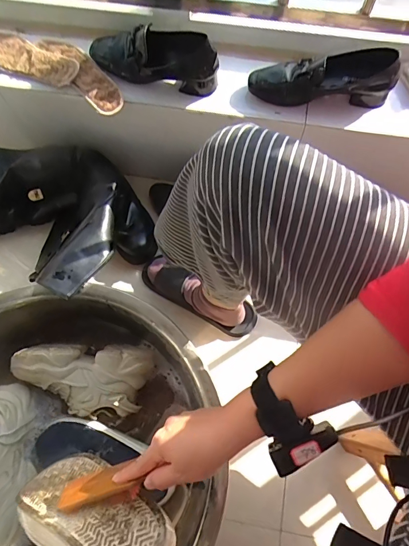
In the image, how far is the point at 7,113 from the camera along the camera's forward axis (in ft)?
2.691

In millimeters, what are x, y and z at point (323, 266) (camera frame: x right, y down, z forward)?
(113, -6, 353)

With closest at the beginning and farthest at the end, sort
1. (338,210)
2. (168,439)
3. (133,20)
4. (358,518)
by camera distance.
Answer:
(338,210), (168,439), (358,518), (133,20)

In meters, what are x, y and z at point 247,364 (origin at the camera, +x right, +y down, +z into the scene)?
(0.092, 0.194, 0.795)

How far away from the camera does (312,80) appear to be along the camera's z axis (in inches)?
26.28

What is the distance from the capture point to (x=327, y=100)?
696 millimetres

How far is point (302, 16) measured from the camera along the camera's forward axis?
59.7cm

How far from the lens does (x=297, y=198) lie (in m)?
0.334

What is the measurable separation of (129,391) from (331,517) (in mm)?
438

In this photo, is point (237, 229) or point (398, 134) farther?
point (398, 134)

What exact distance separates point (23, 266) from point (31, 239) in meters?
0.070

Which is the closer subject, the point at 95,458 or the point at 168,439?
the point at 168,439

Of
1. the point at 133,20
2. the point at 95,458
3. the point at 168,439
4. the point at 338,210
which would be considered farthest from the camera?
the point at 133,20

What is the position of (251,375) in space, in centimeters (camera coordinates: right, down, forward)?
(9.9, 21.8, 79.2)

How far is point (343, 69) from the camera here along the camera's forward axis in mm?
699

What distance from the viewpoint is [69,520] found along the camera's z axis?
1.416 ft

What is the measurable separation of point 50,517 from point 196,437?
0.224 m

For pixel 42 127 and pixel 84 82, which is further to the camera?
pixel 42 127

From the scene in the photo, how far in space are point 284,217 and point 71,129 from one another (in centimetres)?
66.7

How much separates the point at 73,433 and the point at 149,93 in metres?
0.659

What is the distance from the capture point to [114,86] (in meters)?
0.725

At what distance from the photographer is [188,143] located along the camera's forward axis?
0.827 metres

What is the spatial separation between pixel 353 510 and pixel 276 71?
2.712 ft
